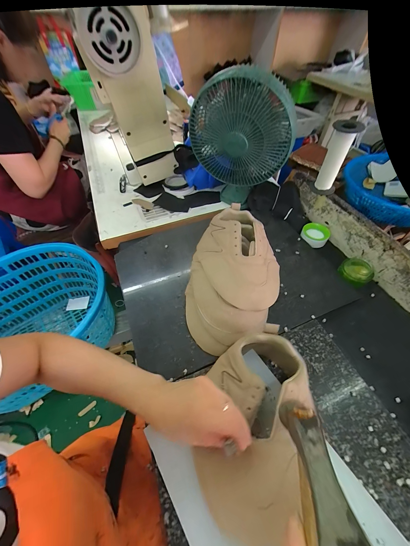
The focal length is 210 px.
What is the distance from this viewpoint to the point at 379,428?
31.1cm

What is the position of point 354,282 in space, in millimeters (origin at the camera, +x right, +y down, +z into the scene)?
(327, 20, 468)

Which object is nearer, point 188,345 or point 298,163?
point 188,345

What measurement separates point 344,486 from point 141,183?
2.710 ft

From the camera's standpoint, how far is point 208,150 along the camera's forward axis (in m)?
0.512

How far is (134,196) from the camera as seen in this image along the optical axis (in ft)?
2.326

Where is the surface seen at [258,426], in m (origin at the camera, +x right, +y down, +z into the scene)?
(0.074, 0.213, 0.296)

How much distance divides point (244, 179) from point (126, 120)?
1.227ft

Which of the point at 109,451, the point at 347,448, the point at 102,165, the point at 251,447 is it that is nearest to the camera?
the point at 251,447

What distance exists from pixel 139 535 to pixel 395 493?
33.4 cm

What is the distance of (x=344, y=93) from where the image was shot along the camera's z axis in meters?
1.288

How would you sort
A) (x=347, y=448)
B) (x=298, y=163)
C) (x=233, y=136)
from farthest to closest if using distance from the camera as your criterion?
(x=298, y=163)
(x=233, y=136)
(x=347, y=448)

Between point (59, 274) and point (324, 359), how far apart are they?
1003mm

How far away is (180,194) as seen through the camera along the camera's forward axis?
691 millimetres

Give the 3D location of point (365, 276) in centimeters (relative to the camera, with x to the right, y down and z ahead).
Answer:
(34.5, 0.8, 45.9)

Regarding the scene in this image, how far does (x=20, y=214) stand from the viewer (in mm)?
839

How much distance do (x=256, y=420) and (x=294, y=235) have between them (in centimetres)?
43.1

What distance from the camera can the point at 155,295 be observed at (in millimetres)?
502

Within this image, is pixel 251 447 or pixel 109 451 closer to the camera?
pixel 251 447

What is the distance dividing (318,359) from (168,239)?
0.420 metres

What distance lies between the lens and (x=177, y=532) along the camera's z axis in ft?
0.829

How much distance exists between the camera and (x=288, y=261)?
50.4 centimetres

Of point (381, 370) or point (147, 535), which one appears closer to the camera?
point (147, 535)
